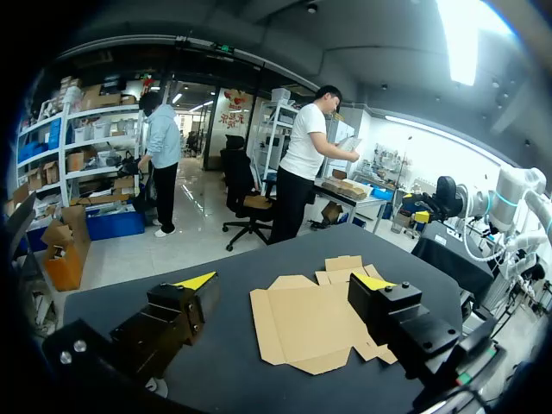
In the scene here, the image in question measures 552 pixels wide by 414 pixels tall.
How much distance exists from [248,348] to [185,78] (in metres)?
4.018

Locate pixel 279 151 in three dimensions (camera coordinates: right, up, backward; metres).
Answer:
(-0.077, 1.053, -2.977)

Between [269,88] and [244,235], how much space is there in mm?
3075

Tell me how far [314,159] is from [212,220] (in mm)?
1511

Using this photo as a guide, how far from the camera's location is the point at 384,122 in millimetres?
3976

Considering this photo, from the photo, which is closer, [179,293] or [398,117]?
[179,293]

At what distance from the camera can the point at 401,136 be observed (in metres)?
3.711

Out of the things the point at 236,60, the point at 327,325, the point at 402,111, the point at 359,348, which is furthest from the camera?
the point at 402,111

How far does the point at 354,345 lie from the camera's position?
27.6 centimetres

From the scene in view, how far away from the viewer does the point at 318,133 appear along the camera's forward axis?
3.830ft

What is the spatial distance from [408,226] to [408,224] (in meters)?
0.062

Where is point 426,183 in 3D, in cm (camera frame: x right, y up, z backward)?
(347.8, 72.4, -337.3)

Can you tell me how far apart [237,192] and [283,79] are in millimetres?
2940

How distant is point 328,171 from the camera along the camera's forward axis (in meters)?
3.980

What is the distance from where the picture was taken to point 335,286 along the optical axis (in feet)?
1.470

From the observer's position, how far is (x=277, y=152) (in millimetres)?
3002

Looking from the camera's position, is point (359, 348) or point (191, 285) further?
point (359, 348)

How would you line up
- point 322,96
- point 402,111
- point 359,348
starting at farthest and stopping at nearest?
point 402,111 > point 322,96 > point 359,348

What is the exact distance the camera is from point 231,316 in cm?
31.0

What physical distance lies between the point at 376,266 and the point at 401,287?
1.943 feet

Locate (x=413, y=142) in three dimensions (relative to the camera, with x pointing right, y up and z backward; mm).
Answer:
(3312, 1792, -3501)

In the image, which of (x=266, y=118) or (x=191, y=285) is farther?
(x=266, y=118)

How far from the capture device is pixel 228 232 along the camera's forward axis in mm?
1994
